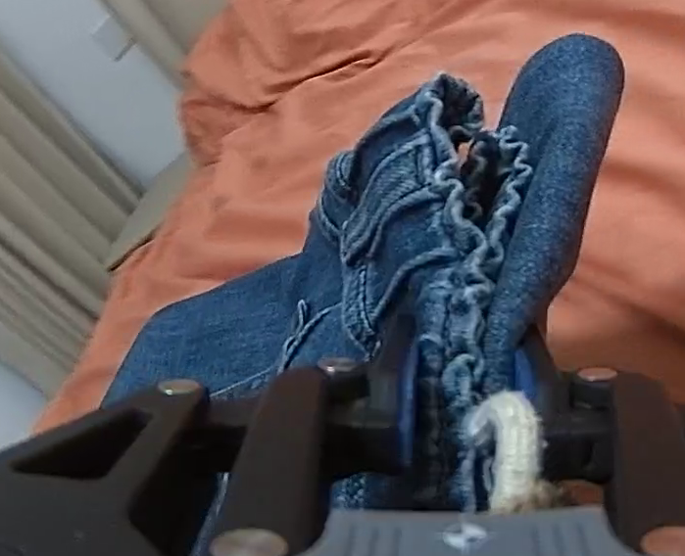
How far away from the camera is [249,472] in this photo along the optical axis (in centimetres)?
7.6

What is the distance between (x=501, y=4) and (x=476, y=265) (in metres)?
0.58

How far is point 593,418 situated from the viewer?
9.3 centimetres

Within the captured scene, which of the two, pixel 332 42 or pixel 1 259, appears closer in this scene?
pixel 332 42

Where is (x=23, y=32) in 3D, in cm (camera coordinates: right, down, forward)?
(-87.5, -60.8, 174.0)

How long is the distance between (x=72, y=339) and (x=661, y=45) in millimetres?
1490

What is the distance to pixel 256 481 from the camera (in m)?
0.07

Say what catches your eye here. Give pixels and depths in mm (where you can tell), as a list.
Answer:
- pants (454,208): 139 mm
- white drawstring (511,434)

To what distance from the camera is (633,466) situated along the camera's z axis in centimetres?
7.2

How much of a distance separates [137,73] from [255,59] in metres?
0.82

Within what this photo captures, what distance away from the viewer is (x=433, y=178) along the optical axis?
146 millimetres

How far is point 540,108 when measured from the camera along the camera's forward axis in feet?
0.48

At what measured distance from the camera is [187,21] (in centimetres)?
143.2

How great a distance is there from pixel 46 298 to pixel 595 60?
64.50 inches

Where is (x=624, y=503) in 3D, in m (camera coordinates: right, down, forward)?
(0.026, 0.023, 0.065)

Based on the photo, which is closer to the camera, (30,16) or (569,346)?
(569,346)

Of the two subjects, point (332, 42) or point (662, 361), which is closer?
point (662, 361)

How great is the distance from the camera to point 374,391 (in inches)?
4.15
